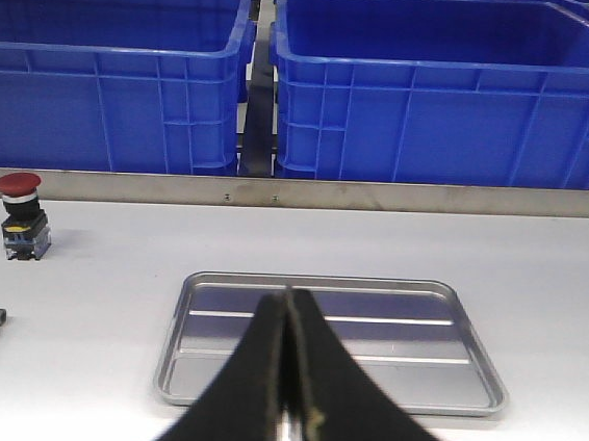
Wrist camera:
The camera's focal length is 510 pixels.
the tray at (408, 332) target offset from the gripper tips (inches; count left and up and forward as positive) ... (-3.9, -7.0, +9.7)
